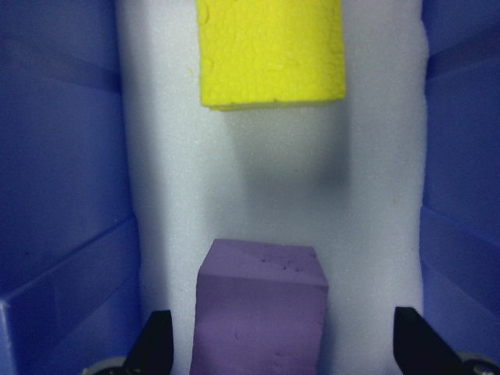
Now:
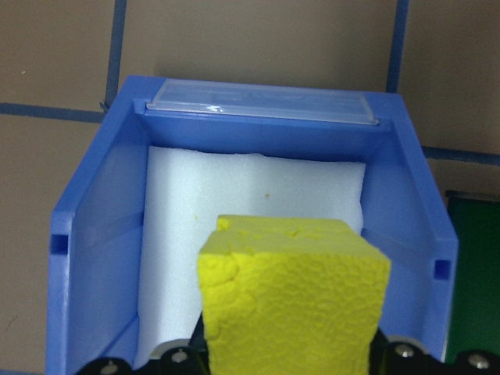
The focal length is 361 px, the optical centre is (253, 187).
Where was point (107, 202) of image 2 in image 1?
[40, 14]
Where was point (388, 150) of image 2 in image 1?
out of view
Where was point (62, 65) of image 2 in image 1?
out of view
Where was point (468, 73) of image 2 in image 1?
out of view
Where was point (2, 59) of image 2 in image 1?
out of view
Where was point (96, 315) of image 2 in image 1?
[52, 187]
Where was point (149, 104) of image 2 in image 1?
out of view
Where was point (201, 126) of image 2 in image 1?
out of view
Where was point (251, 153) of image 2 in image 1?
out of view
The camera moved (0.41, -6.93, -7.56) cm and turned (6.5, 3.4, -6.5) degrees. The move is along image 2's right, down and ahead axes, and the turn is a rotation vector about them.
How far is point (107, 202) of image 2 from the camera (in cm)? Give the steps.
In image 1: (40, 14)
Lens distortion: small
Corrected for the turn = (40, 14) rotated by (-6.5, -3.4, 6.5) degrees = (41, 34)
Disparity in y = 34 - 202 = -168 px
Pixels from centre = 34 - 187 = -153 px
Depth = (focal length · move down - pixels from centre · move ahead) / disparity = (361 · (-6.93) - (-153) · (-7.56)) / (-168) = (-2501.73 - 1156.68) / (-168) = -3658.41 / (-168) = 21.8 cm
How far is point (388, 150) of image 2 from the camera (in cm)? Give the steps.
In image 1: out of view, so can't triangulate
Depth ≈ 24.3 cm
